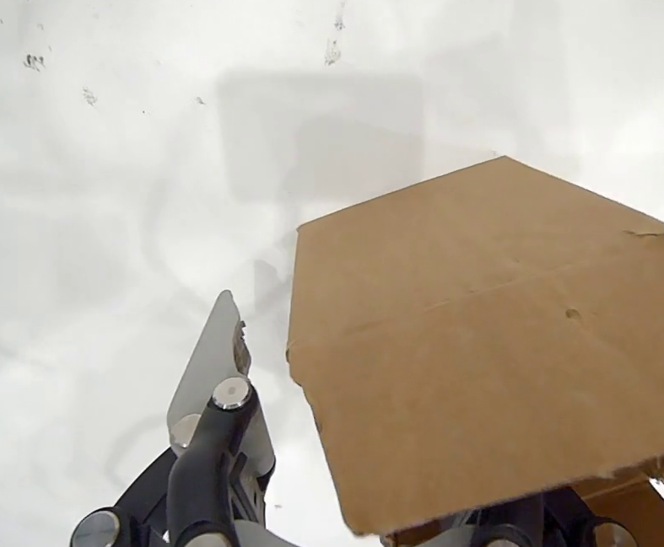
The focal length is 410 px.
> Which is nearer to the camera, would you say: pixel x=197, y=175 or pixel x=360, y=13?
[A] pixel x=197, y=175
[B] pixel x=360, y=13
[B] pixel x=360, y=13
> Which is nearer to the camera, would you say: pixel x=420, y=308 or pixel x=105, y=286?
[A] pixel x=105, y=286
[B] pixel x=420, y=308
[B] pixel x=420, y=308
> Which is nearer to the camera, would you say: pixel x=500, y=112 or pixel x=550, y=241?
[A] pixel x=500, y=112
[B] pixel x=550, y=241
[B] pixel x=550, y=241
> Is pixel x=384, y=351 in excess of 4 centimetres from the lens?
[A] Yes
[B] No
[A] Yes
